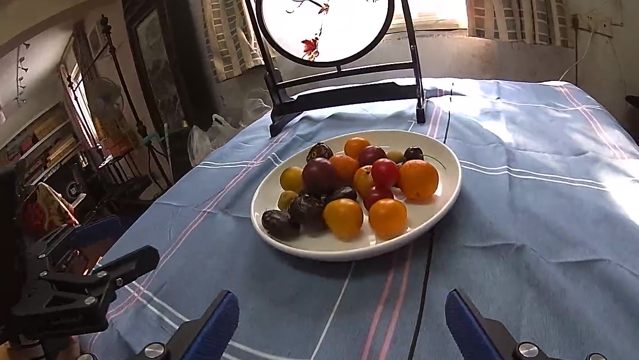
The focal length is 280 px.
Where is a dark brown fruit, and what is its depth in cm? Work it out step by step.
Position in the image: (282, 227)
Endpoints: (266, 211), (293, 238)
Apparent size = √((293 − 266)² + (238 − 211)²) = 38 px
Physical size ≈ 4.1 cm
Distance from the camera = focal length × physical size / apparent size = 280 × 4.1 / 38 = 30.2 cm
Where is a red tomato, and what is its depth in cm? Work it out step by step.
Position in the image: (385, 172)
Endpoints: (385, 158), (385, 187)
Apparent size = 187 − 158 = 29 px
Physical size ≈ 3.2 cm
Distance from the camera = focal length × physical size / apparent size = 280 × 3.2 / 29 = 30.9 cm
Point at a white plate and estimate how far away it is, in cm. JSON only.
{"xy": [392, 141], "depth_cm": 40.0}
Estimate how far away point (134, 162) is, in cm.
224.8
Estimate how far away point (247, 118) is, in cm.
129.9
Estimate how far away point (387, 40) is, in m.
1.070
